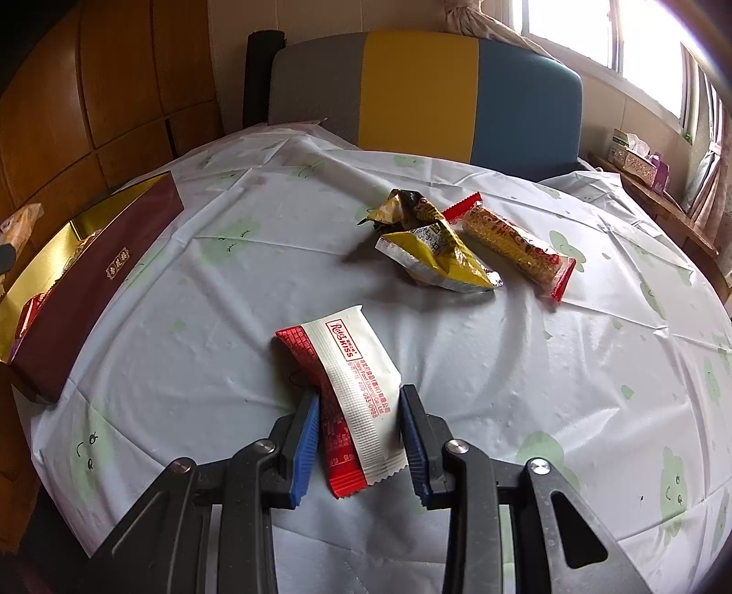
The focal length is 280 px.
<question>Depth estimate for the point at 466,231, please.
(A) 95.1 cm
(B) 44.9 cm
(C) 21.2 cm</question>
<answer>(C)</answer>
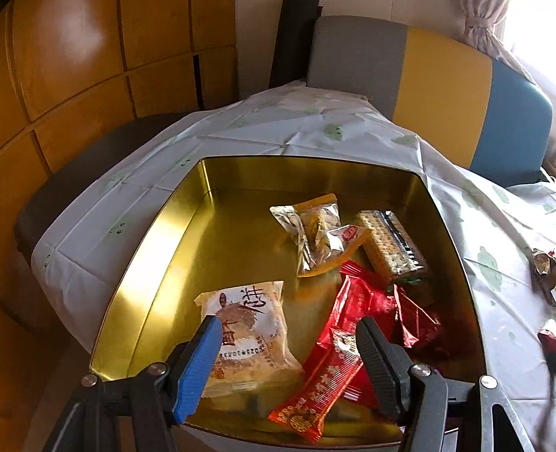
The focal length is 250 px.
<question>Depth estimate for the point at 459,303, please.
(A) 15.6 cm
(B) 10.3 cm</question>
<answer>(A)</answer>
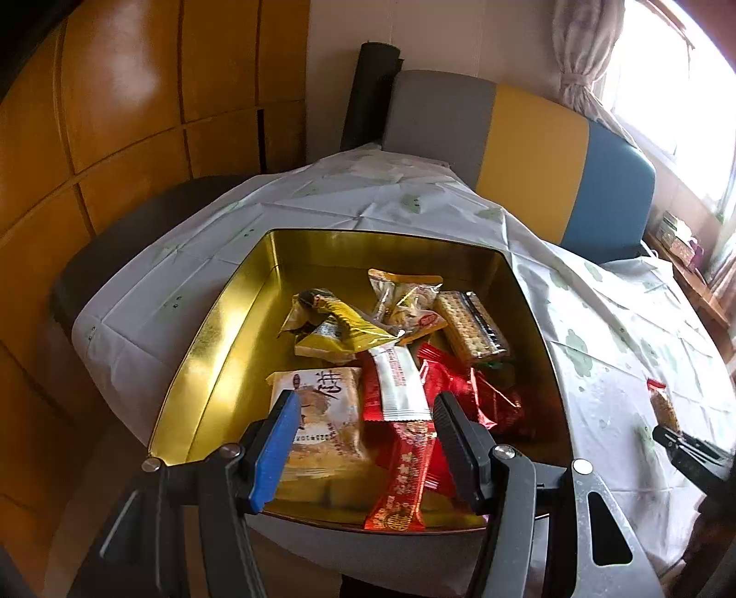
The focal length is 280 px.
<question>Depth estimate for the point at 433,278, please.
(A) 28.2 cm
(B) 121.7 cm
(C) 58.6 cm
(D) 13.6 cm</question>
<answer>(A)</answer>
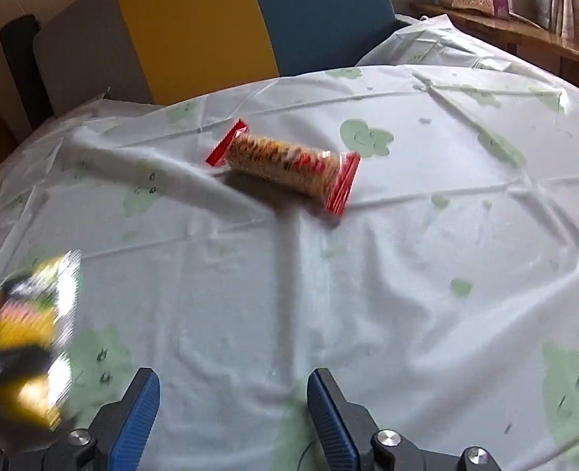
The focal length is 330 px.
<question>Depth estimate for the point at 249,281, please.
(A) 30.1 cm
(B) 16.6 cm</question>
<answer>(B)</answer>
